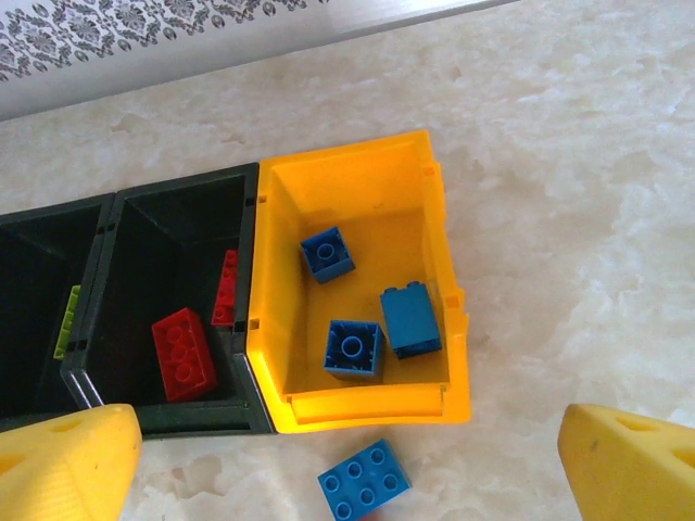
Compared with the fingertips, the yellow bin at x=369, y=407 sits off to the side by 13 mm to the right.
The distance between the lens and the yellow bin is 254 mm.
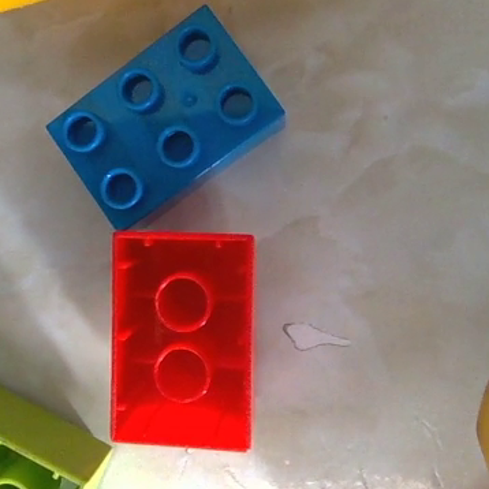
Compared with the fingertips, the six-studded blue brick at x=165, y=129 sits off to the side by 11 mm to the left.
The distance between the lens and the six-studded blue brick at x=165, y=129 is 121 mm.
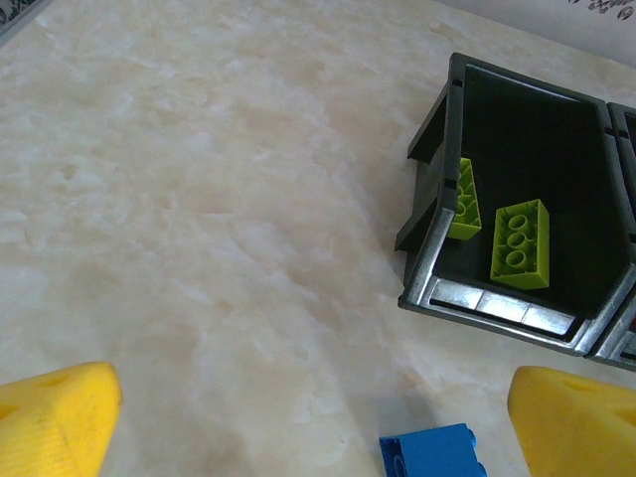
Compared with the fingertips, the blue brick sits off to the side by 58 mm to the right.
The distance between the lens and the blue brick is 193 mm.
